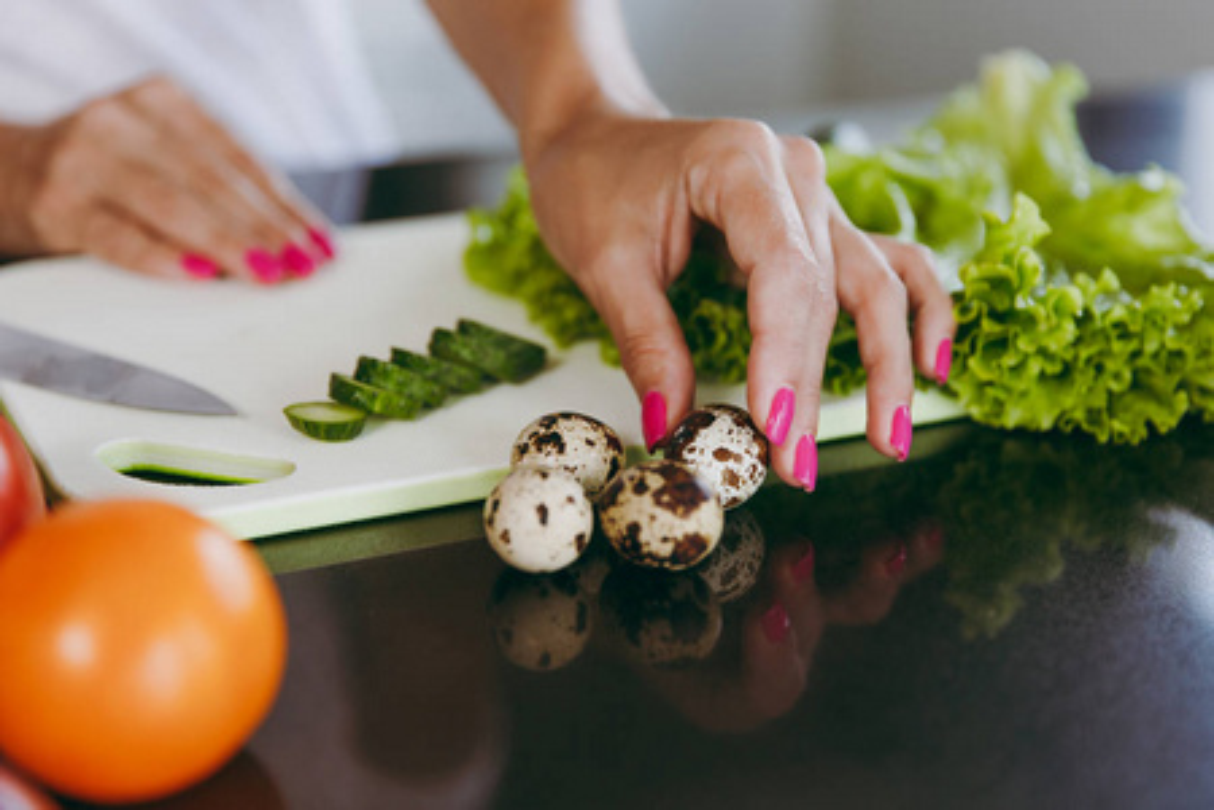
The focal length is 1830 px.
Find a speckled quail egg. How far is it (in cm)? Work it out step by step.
Pixel: (662, 514)
Opposite edges: (600, 498), (718, 530)
Size in pixels = sqrt((718 - 600)**2 + (530 - 498)**2) = 122 px
True size ~ 3.0 cm
Depth = focal length * true size / size in pixels = 1830 * 3.0 / 122 = 45.0 cm
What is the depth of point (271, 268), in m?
0.638
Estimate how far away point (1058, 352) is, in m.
0.513
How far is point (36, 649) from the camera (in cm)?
36.2
